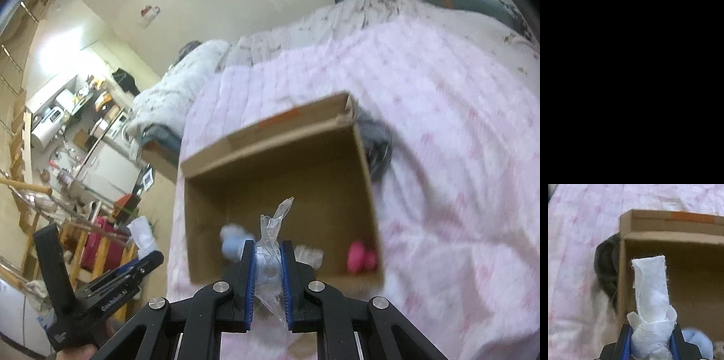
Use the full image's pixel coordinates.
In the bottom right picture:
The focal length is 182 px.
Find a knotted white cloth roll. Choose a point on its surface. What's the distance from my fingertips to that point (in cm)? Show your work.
Where the fingertips would meet: at (649, 328), depth ≈ 13.1 cm
Knotted white cloth roll: at (652, 305), depth ≈ 10.2 cm
Ahead = object depth - fingertip depth = 10.2 - 13.1 = -2.9 cm
Right of the fingertips ≈ 0.1 cm
Down from the fingertips ≈ -2.2 cm
Straight-line distance = √(ahead² + right² + down²) = √((-2.9)² + 0.1² + (-2.2)²) = 3.6 cm
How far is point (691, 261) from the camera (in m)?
0.28
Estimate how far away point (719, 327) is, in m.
0.29
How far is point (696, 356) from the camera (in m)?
0.08
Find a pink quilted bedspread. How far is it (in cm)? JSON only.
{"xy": [581, 245], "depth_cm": 39.6}
